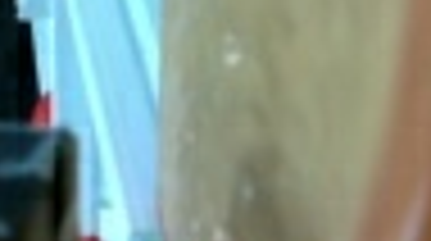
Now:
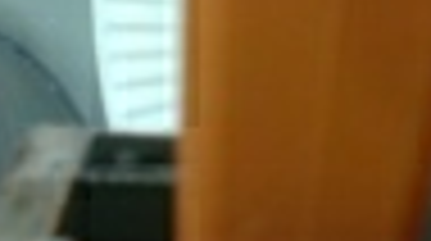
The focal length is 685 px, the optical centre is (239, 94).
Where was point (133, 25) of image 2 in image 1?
out of view
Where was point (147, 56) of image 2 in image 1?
out of view
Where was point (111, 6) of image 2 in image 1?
out of view
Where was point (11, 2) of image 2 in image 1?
out of view
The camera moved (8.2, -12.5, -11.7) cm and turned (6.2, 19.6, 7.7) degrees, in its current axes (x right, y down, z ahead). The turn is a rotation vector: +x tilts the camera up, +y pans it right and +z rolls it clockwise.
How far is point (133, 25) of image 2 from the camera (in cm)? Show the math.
Match in image 1: out of view, so can't triangulate
Depth by eye: about 20.4 cm
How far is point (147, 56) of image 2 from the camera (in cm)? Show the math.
Match in image 1: out of view, so can't triangulate
Depth by eye: about 20.4 cm
